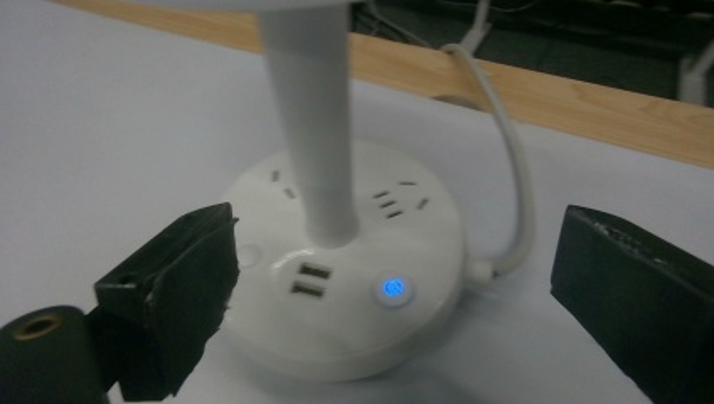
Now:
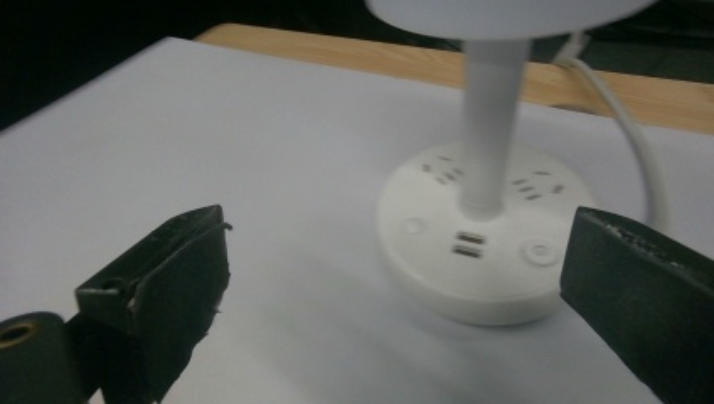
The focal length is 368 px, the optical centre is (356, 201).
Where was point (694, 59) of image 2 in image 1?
[573, 53]
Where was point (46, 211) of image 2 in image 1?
out of view
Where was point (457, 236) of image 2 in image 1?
[299, 269]
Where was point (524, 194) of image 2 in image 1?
[386, 210]
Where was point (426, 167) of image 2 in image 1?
[276, 175]
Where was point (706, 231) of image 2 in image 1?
hidden
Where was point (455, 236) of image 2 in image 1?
[297, 269]
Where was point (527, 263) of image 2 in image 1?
[378, 303]
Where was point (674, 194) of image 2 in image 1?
[543, 201]
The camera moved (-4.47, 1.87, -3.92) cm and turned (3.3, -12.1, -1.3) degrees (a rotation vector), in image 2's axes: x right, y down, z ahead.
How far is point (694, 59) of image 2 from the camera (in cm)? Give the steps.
Match in image 1: (573, 53)
Lens distortion: small
With the camera's turn undone = (573, 53) rotated by (-3.3, 12.1, 1.3) degrees = (691, 61)
Shift in x = 691 - 694 = -3 px, too small to triangulate
Depth by eye ≈ 133.8 cm
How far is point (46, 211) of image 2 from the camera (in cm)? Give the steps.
Match in image 1: out of view, so can't triangulate
Depth by eye ≈ 31.9 cm
